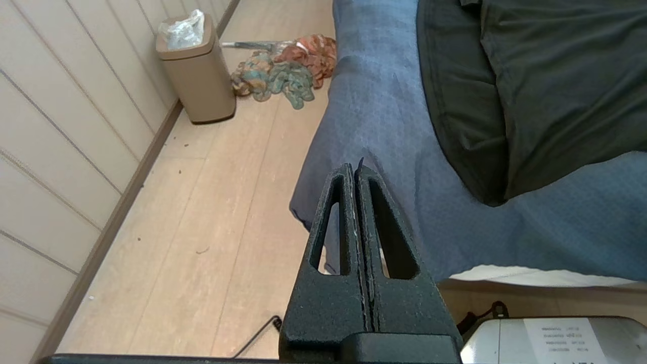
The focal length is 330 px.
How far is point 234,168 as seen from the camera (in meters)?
1.23

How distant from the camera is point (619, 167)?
0.32 meters

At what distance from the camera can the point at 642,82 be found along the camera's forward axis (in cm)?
31.0

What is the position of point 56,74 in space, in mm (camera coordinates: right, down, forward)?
(-679, -288, 831)

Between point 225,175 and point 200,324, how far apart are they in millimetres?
526

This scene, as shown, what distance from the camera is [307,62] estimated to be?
158.2cm

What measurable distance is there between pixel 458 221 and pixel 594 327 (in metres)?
0.36

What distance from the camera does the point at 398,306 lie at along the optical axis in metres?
0.07

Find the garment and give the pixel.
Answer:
[530,90]

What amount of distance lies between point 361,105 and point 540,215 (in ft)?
0.79

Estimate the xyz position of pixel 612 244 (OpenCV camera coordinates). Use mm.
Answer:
(349, 69, 388)

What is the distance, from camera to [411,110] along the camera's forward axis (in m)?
0.35

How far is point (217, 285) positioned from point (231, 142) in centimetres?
58.0

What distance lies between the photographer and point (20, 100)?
0.76 meters

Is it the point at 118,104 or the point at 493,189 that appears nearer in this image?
the point at 493,189

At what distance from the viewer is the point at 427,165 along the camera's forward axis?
35.7 cm

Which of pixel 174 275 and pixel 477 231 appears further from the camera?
pixel 174 275

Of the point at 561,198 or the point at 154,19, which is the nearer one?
the point at 561,198

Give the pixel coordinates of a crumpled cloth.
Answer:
(283, 71)
